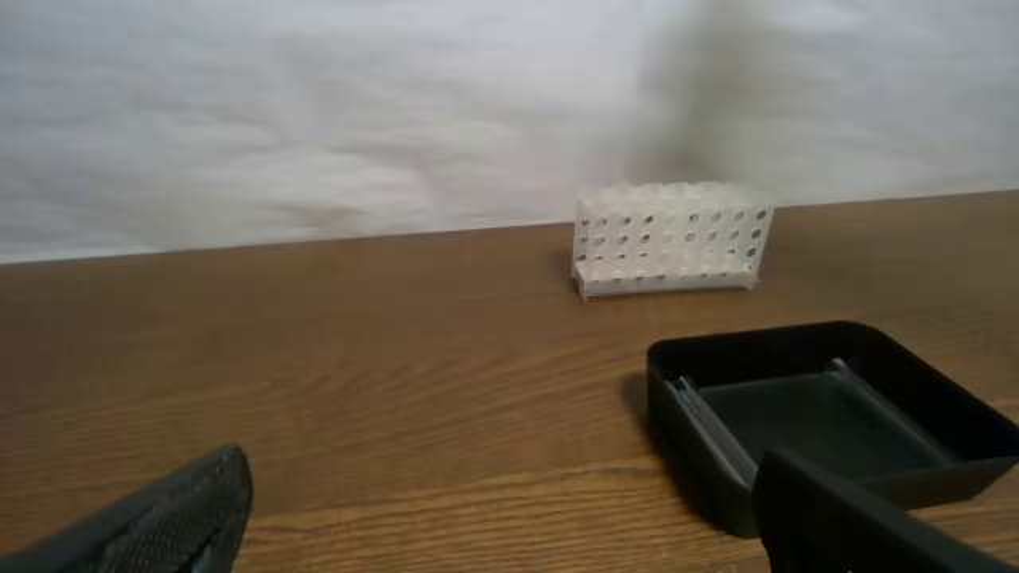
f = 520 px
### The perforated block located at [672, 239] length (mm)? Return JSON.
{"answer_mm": 190}

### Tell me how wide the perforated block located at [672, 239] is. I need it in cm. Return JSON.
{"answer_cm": 10.4}

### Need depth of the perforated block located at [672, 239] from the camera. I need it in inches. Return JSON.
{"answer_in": 19.1}

